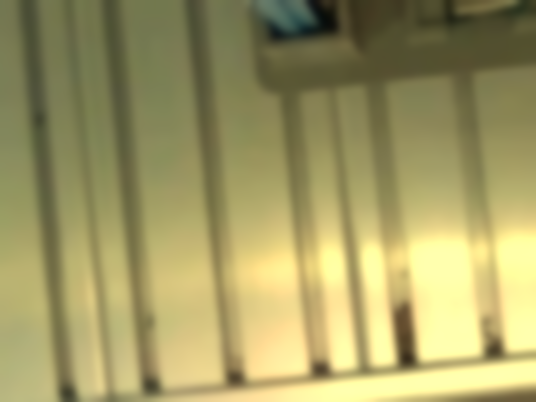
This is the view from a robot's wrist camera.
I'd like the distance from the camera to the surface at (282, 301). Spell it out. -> three hundred eighty-one millimetres
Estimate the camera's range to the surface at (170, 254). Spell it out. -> three hundred ninety millimetres
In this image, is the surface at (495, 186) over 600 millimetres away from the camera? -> no
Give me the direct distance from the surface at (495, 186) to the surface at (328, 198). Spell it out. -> seventy-seven millimetres
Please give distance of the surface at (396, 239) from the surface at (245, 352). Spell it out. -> eighty-seven millimetres
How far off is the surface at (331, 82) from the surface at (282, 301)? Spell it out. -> one hundred three millimetres
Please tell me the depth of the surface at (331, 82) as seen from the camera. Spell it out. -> three hundred sixty-five millimetres
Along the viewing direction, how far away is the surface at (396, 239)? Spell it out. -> three hundred seventy-seven millimetres
